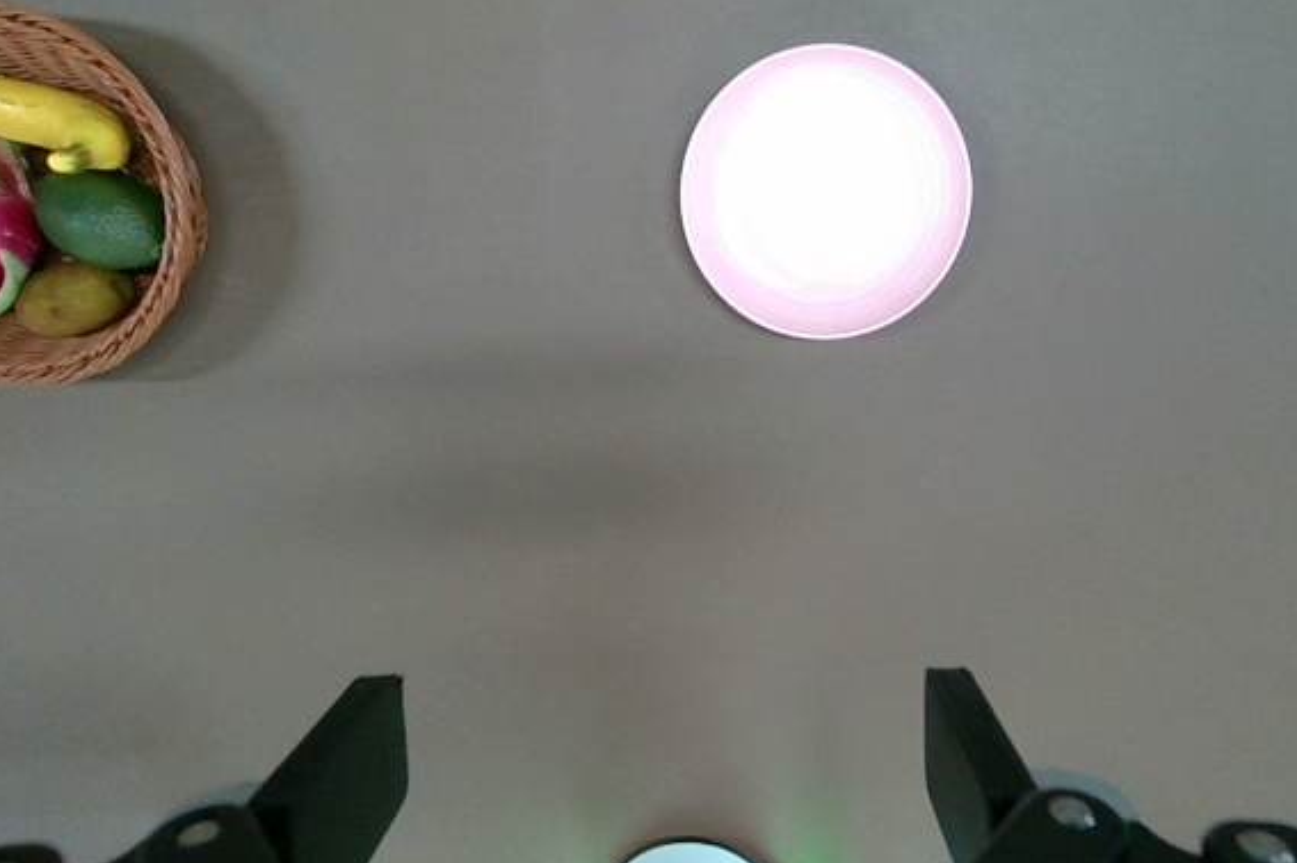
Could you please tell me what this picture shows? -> A grey surface seen from above, with a pink-rimmed plate, part of a wicker basket holding what look like fruits, and two dark gripper fingers at the bottom edge.
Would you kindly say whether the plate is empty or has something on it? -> It is empty.
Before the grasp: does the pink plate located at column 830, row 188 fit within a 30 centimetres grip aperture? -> Yep
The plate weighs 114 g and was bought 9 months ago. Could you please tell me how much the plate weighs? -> 114 g
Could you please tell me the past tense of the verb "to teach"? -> Taught
